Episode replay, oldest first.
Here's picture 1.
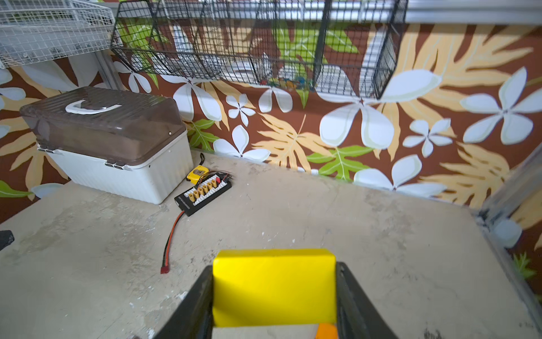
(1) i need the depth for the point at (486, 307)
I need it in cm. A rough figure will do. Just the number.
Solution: 33
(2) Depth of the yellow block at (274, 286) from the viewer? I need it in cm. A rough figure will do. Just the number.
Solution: 9
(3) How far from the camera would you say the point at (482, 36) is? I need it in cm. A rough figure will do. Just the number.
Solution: 34
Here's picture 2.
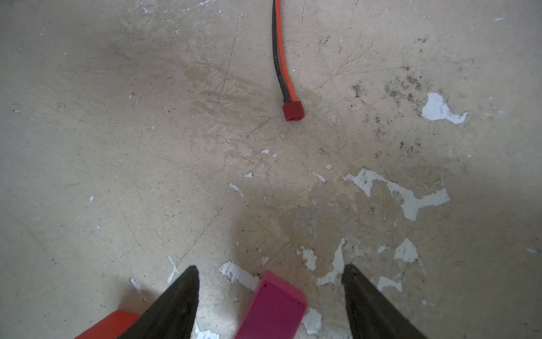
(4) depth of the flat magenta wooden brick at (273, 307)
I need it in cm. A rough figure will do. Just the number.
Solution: 11
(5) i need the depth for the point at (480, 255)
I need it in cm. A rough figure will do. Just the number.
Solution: 12
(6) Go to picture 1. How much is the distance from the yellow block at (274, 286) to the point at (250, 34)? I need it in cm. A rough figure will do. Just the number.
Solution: 52
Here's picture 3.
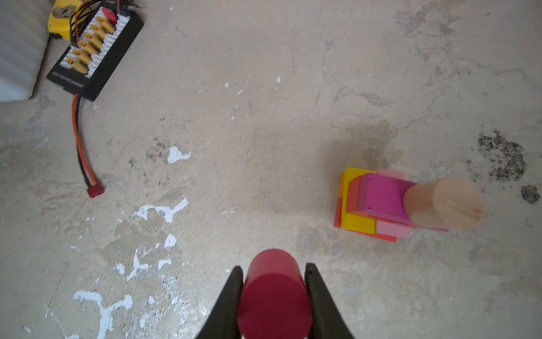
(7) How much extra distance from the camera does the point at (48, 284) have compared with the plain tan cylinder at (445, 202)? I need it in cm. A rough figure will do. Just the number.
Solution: 11
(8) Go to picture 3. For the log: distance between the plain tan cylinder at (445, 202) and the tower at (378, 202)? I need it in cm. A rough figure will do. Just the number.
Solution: 4
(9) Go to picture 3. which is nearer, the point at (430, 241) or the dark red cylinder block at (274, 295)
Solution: dark red cylinder block at (274, 295)
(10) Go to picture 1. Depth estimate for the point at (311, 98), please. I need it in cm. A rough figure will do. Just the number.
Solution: 50
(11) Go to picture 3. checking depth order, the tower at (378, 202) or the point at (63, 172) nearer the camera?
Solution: tower at (378, 202)
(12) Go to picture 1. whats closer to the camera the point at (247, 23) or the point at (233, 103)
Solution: point at (247, 23)
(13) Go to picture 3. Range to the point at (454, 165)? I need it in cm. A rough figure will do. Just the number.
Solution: 22
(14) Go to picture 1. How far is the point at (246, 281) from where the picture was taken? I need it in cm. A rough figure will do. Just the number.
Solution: 9
